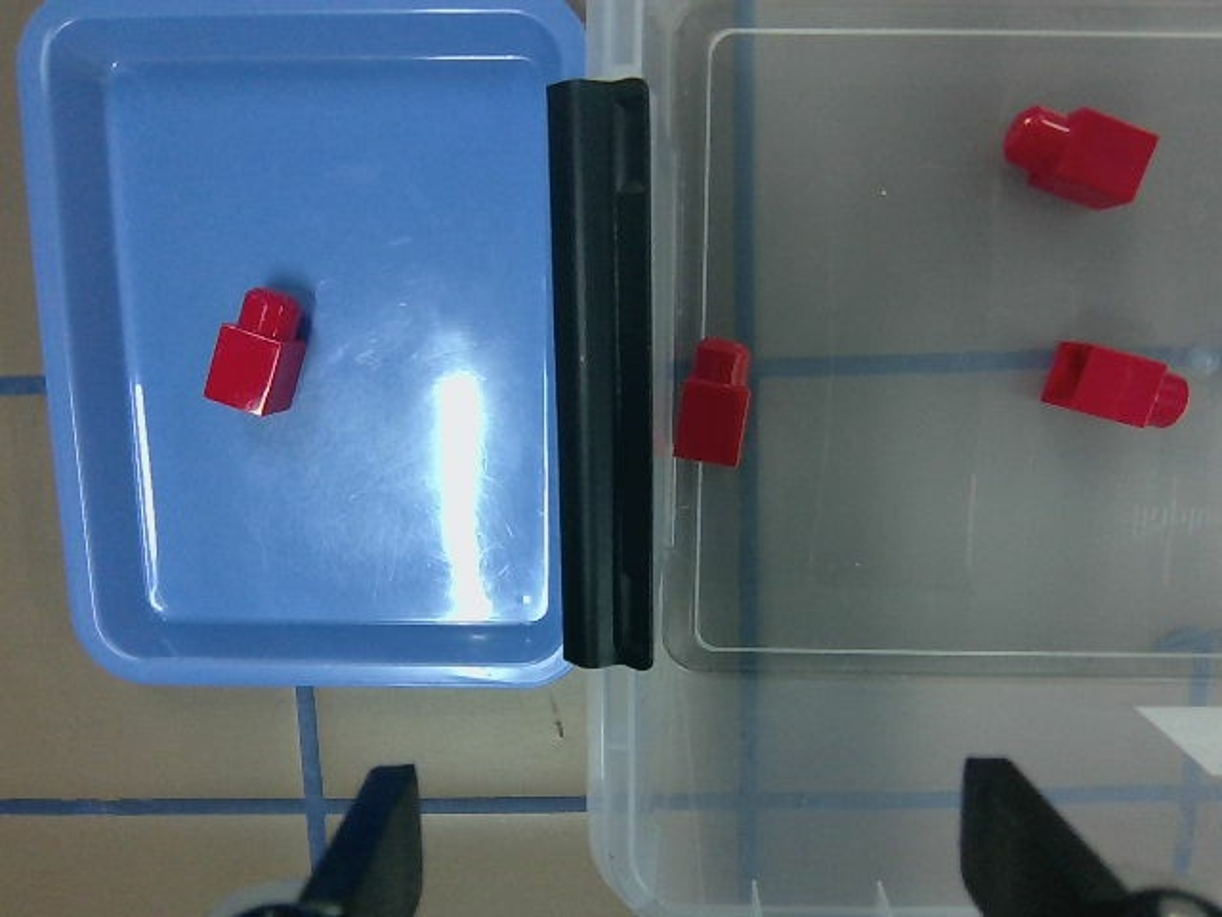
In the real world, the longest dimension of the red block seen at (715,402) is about 57 mm.
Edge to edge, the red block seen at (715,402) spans 31 mm.
